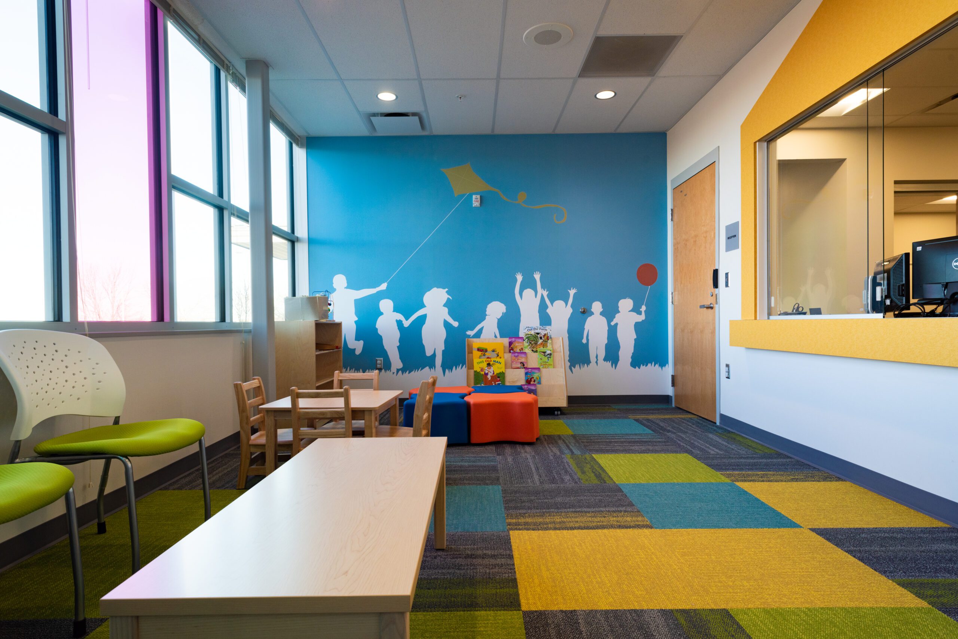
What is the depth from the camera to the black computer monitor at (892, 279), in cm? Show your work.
Opposite edges: (891, 256), (892, 311)
Actual span across the view ≈ 32.3 cm
Apparent span = √((892 − 891)² + (311 − 256)²) = 55 px
Focal length ≈ 490 px
Depth = focal length × actual span ÷ apparent span = 490 × 32.3 ÷ 55 = 287.8 cm
